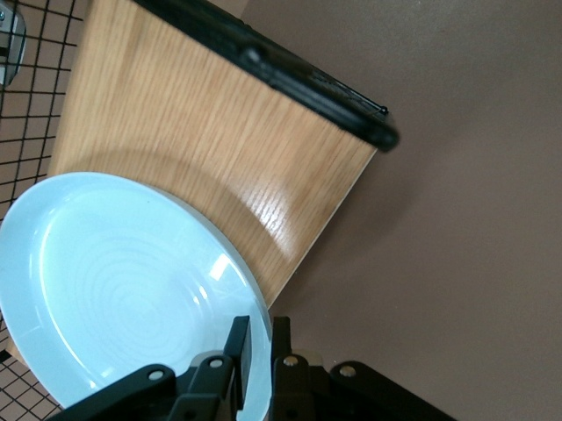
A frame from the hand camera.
Q: For this image, determine the depth of the point at (286, 272). Round it.
A: about 0.17 meters
Q: Can you tell how far the point at (33, 214) is from the camera? Round it.
A: about 0.19 meters
Q: What is the true 3D distance from the point at (191, 358) to the point at (33, 214)? Round it.
A: about 0.12 meters
Q: From where this photo was taken, how far away is the point at (422, 205)? Round it.
A: about 0.29 meters
Q: Distance from camera: which is greater, the point at (327, 104) or the point at (58, 374)?
A: the point at (58, 374)
